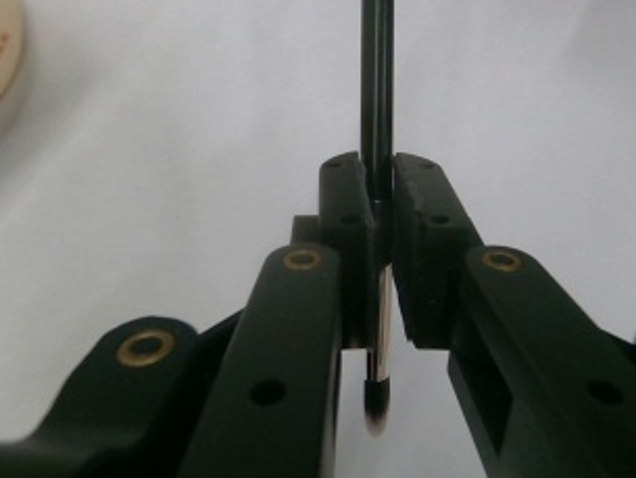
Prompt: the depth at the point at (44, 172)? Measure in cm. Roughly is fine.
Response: ~18 cm.

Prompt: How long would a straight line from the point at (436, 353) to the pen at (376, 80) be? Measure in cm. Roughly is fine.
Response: ~11 cm.

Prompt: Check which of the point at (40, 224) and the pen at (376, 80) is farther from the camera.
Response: The point at (40, 224).

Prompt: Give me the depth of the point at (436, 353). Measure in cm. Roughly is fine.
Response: ~17 cm.

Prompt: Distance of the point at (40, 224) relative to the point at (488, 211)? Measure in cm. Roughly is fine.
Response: ~18 cm.

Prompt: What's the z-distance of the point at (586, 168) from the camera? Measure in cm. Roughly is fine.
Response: ~19 cm.

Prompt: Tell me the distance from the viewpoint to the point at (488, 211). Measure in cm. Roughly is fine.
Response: ~19 cm.

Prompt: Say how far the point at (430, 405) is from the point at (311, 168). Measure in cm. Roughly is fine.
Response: ~10 cm.

